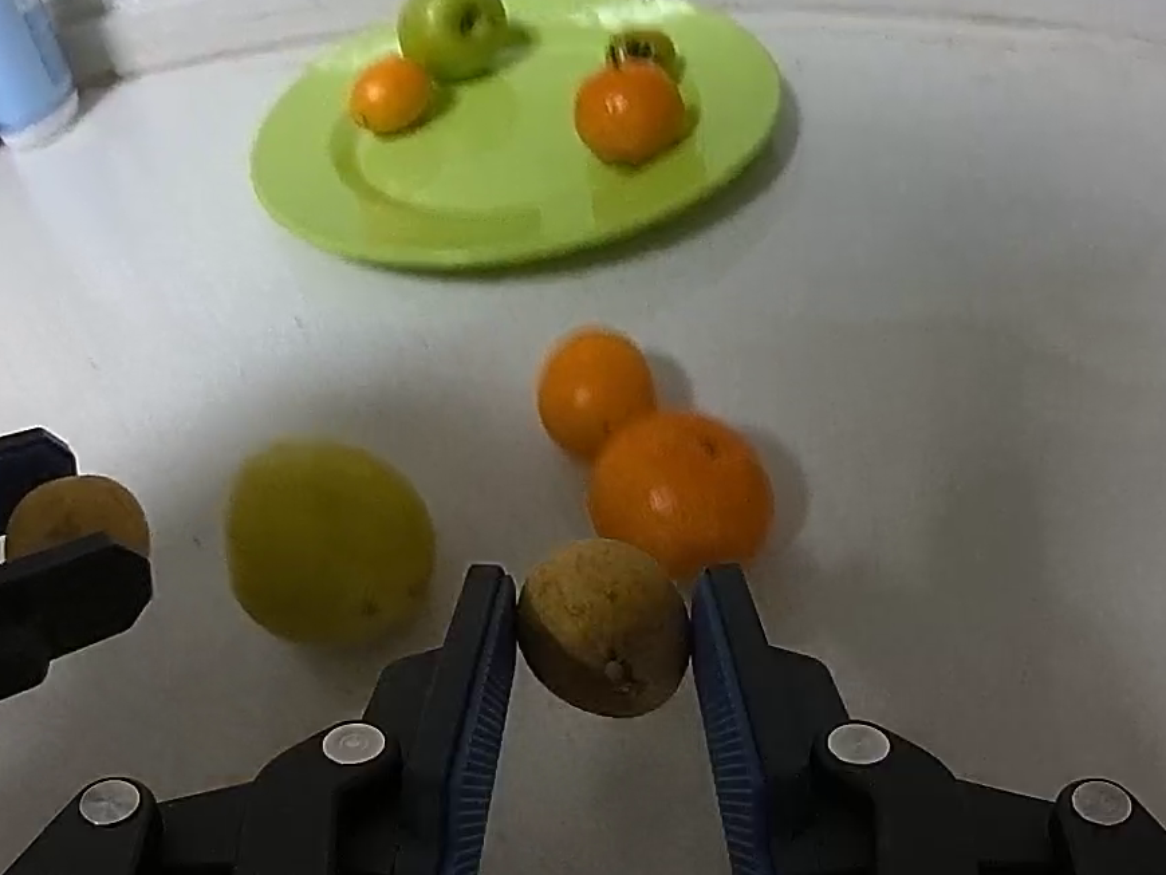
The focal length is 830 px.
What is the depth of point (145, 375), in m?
0.26
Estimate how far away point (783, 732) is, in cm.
8.0
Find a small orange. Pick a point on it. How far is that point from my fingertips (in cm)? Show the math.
Where the fingertips would meet: pixel (609, 591), depth: about 12.9 cm
Small orange: pixel (594, 378), depth: about 20.8 cm
Forward = object depth - fingertip depth = 20.8 - 12.9 = 7.9 cm
Right of the fingertips: about -0.3 cm
Down from the fingertips: about -3.3 cm
Distance = sqrt(forward^2 + right^2 + down^2) = sqrt(7.9^2 + (-0.3)^2 + (-3.3)^2) = 8.6 cm
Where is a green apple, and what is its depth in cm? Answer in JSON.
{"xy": [453, 27], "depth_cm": 34.2}
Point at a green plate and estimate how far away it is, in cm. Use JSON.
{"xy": [497, 178], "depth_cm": 31.3}
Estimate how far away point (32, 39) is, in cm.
37.2
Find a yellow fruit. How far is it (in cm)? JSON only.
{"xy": [326, 529], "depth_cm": 16.5}
